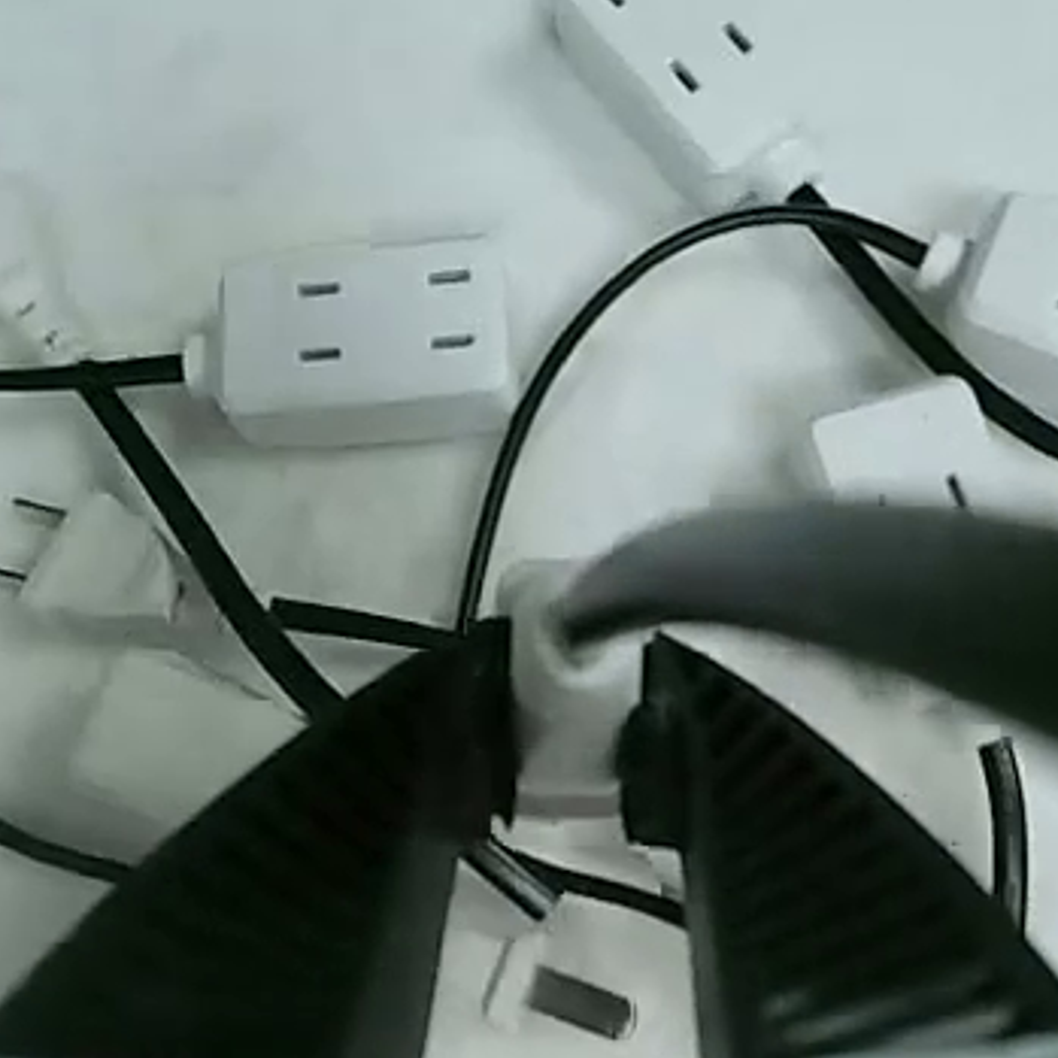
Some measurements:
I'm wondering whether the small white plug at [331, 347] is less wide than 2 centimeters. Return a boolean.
False

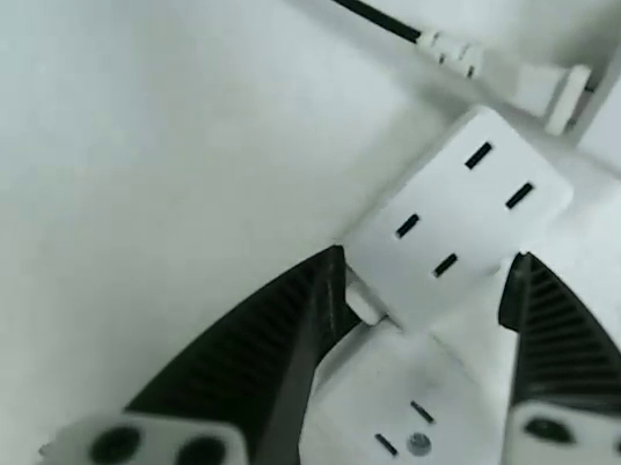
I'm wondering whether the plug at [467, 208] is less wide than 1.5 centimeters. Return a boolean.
False

